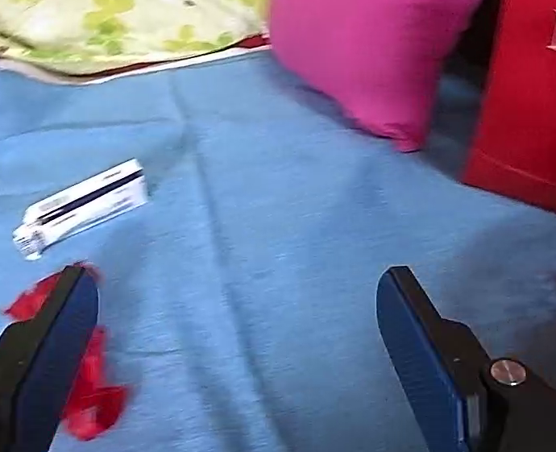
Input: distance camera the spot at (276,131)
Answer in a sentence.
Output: From where the picture was taken, the spot at (276,131) is about 55.0 centimeters away.
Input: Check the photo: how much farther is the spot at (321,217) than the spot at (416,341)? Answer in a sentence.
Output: Relative to the spot at (416,341), the spot at (321,217) is further back by 33.3 centimeters.
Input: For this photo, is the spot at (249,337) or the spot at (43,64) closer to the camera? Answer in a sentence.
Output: Between the spot at (249,337) and the spot at (43,64), the one that comes first in depth is the spot at (249,337).
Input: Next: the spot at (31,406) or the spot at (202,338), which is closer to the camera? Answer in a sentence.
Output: Of the spot at (31,406) and the spot at (202,338), the one in front from the camera's view is the spot at (31,406).
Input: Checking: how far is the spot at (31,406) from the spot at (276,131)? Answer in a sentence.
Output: The direct distance between the spot at (31,406) and the spot at (276,131) works out to 49.8 centimeters.
